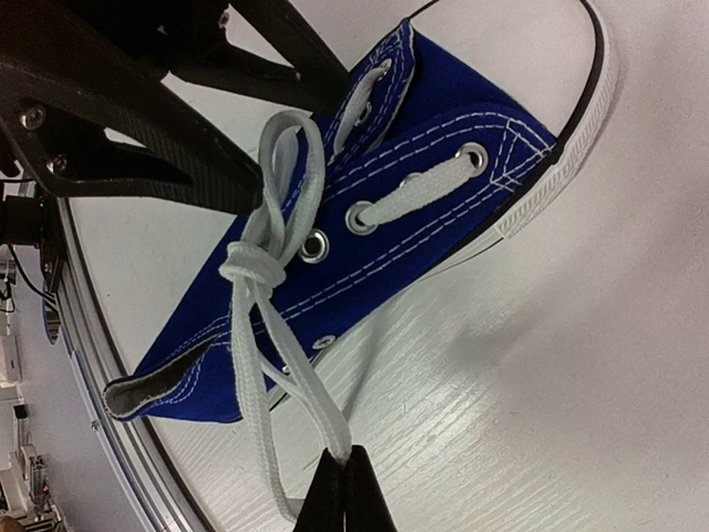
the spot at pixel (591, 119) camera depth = 0.091 metres
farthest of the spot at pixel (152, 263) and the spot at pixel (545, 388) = the spot at pixel (152, 263)
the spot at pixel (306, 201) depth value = 0.101 metres
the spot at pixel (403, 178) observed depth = 0.097 metres
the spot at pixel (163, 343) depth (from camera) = 0.164 metres
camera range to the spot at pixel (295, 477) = 0.183 metres
